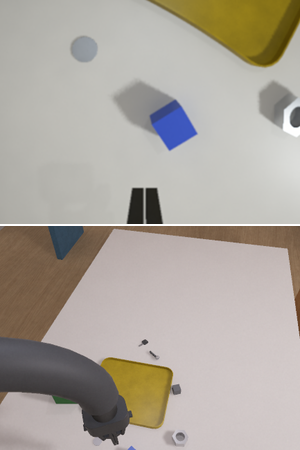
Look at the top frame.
Question: How far away does pixel (240, 29) sit from the point where this was shot?
Answer: around 0.206 meters

Question: How far away does the nut @ (299, 115) sit from the point where this was shot?
Answer: around 0.227 meters

Question: How far away does the coin @ (85, 49) sit from the point where this was shot?
Answer: around 0.203 meters

Question: How far away does the cube @ (172, 124) sit from the point where this was shot?
Answer: around 0.198 meters

Question: How far away does pixel (145, 45) sit from the point where this was shot?
Answer: around 0.208 meters

Question: How far away does pixel (184, 34) sit from the point where this was shot?
Answer: around 0.208 meters

